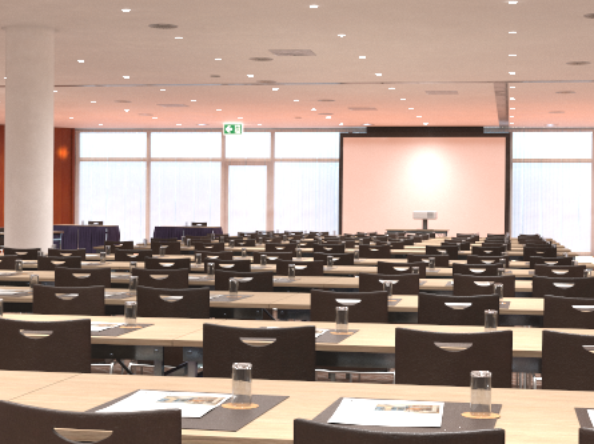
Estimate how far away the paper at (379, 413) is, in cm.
315.4
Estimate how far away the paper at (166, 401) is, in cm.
325.9
